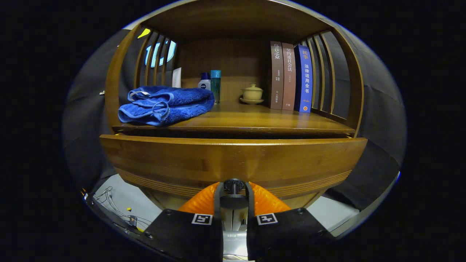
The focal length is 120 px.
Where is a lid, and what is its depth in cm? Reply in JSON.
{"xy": [216, 73], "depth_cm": 34.7}
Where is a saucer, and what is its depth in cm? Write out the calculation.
Location: (253, 102)
Edges: (240, 100), (262, 102)
Size in the image = √((262 − 240)² + (102 − 100)²) = 22 px
Real size ≈ 7.4 cm
Distance from the camera = focal length × real size / size in the image = 120 × 7.4 / 22 = 40.4 cm
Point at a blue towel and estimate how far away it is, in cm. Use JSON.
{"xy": [162, 106], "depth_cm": 15.6}
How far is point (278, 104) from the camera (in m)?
0.323
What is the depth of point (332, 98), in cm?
22.5
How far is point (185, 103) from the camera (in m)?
0.193
